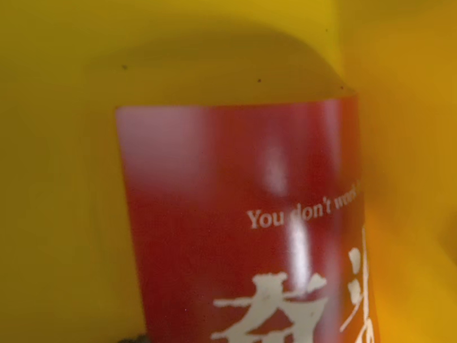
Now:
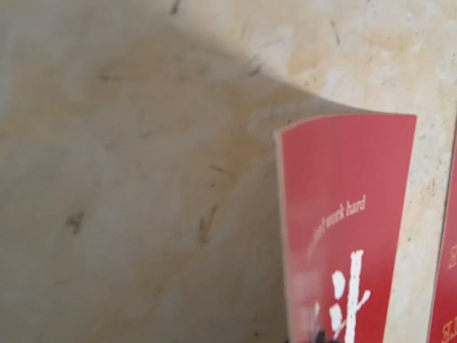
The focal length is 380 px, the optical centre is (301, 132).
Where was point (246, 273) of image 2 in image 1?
out of view
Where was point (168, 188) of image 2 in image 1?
out of view
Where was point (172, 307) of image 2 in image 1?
out of view
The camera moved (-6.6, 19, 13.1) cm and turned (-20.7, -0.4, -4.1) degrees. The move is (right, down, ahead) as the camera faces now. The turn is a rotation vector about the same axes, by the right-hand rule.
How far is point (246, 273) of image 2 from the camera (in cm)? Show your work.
In image 1: out of view, so can't triangulate
Estimated depth ~ 9.0 cm
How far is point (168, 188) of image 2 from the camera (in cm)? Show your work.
In image 1: out of view, so can't triangulate
Estimated depth ~ 7.4 cm
